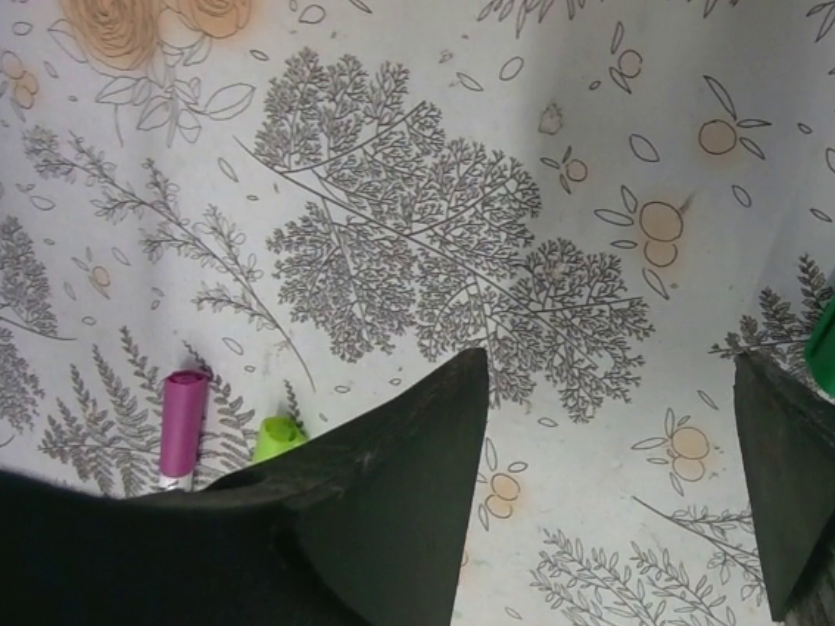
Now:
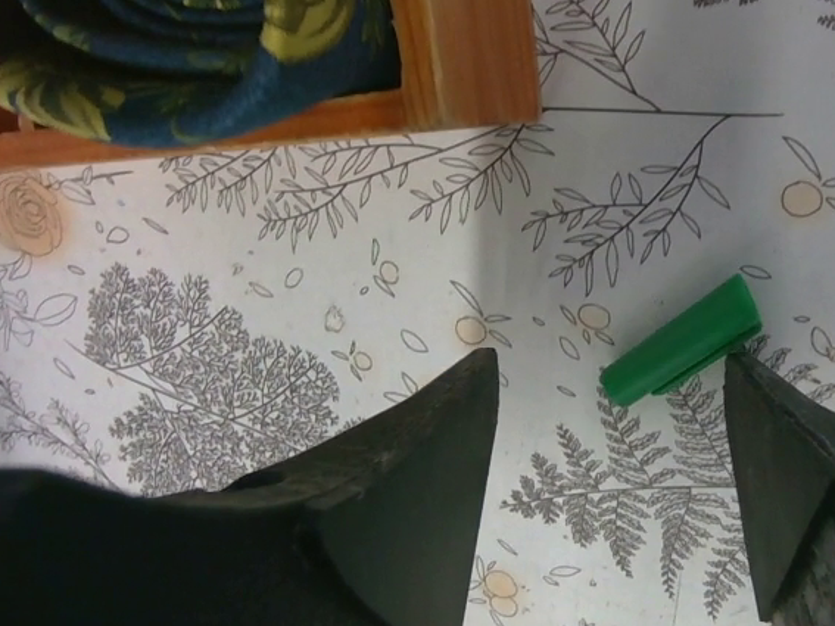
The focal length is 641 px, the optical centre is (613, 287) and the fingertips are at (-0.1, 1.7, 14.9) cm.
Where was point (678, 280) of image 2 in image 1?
out of view
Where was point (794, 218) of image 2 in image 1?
out of view
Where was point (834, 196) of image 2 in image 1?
out of view
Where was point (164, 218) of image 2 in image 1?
out of view
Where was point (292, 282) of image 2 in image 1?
[508, 73]
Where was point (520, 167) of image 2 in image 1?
out of view
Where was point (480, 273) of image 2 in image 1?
[743, 68]
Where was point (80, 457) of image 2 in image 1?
[230, 272]
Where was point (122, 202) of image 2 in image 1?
out of view
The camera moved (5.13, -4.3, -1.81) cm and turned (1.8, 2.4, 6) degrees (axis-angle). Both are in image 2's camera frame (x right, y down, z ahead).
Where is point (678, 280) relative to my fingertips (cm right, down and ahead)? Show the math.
Match in image 1: out of view, so can't triangulate
Estimated depth ≈ 15.0 cm
Right of the camera = (x - centre x) · depth / focal length = (678 - 613) · 15.0 / 641 = 1.5 cm
Down from the camera = (y - centre y) · depth / focal length = (280 - 287) · 15.0 / 641 = -0.2 cm
From the fingertips = (right, down, depth) - fingertips = (1.5, -0.2, 15.0) - (-0.1, 1.7, 14.9) = (1.6, -1.9, 0.1) cm
If I closed now, would that point be between the fingertips? no
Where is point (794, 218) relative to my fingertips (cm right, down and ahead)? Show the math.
Match in image 1: out of view, so can't triangulate
Estimated depth ≈ 14.0 cm
Right of the camera = (x - centre x) · depth / focal length = (794 - 613) · 14.0 / 641 = 4.0 cm
Down from the camera = (y - centre y) · depth / focal length = (218 - 287) · 14.0 / 641 = -1.5 cm
From the fingertips = (right, down, depth) - fingertips = (4.0, -1.5, 14.0) - (-0.1, 1.7, 14.9) = (4.1, -3.2, -0.9) cm
If I closed now, would that point be between the fingertips? no
